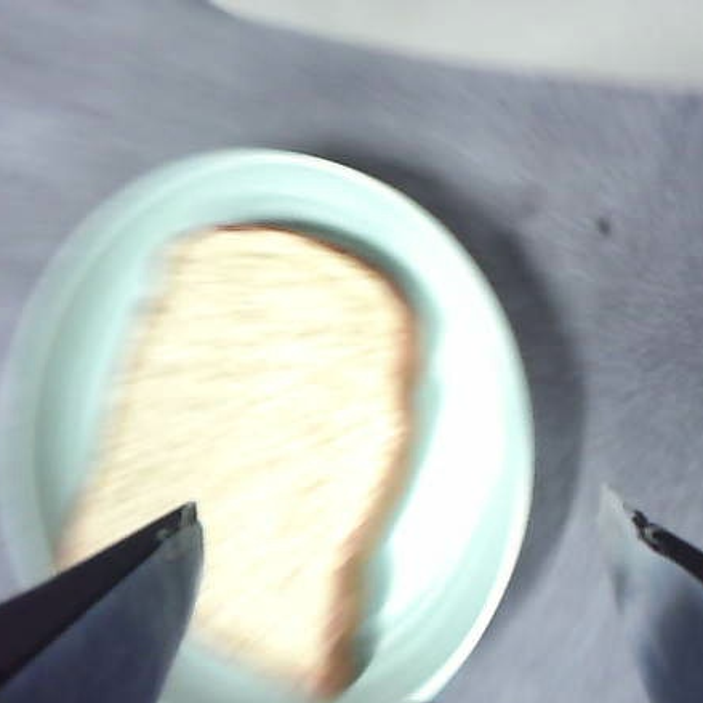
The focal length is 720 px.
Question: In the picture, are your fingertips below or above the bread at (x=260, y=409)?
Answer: The fingertips appear below the bread at (x=260, y=409) in the picture.

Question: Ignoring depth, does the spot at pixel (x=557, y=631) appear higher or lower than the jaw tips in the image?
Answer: The spot at pixel (x=557, y=631) is lower in the image.

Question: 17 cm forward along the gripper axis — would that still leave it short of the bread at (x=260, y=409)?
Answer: no

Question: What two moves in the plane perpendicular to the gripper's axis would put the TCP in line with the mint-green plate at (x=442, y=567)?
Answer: Aligning the claw with the mint-green plate at (x=442, y=567) in gripper coordinates takes 1.1 cm right and 6.2 cm down.

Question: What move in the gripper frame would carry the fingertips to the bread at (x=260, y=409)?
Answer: The fingertips will meet the bread at (x=260, y=409) after a gripper-frame move of 4.7 cm left, 2.1 cm down and 10.0 cm forward.

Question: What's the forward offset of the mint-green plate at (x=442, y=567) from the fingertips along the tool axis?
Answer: 7.2 cm along the approach axis.

